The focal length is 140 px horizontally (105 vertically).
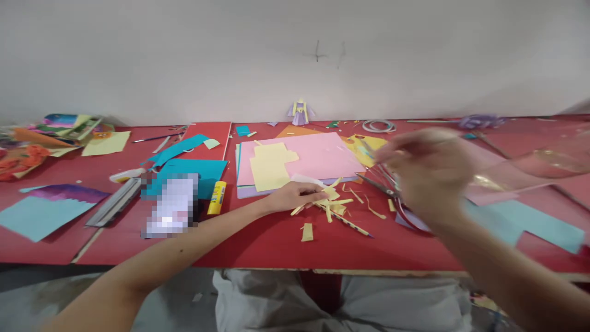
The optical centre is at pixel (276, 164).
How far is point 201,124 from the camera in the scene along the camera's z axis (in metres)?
0.548

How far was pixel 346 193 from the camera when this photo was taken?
334 mm

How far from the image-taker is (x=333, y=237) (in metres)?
0.269

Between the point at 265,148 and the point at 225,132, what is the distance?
183 mm

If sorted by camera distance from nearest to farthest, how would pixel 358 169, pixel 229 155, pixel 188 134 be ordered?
pixel 358 169
pixel 229 155
pixel 188 134

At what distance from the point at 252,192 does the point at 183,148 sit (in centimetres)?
29.5

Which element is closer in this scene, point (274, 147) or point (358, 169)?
point (358, 169)

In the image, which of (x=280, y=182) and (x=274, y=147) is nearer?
(x=280, y=182)

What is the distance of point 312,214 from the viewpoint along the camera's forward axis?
30.0 cm

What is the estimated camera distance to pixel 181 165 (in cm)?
40.1

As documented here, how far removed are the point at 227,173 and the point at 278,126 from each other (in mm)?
298

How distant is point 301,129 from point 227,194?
0.365 metres

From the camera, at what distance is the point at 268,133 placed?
49.7cm

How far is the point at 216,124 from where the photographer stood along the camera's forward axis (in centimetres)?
54.8

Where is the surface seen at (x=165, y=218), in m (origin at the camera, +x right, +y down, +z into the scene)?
(-0.213, 0.139, 0.278)

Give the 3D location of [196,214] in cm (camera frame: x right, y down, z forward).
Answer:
(-16.3, 13.4, 29.4)

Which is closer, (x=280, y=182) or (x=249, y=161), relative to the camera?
(x=280, y=182)

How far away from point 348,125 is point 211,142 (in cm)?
48.0

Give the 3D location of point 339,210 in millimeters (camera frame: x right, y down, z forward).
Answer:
(127, 123, 294)

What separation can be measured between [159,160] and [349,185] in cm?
52.4

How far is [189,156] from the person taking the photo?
428 mm

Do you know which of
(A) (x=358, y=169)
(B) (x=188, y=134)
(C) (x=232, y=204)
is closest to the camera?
(C) (x=232, y=204)

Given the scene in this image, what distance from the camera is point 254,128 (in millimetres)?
528
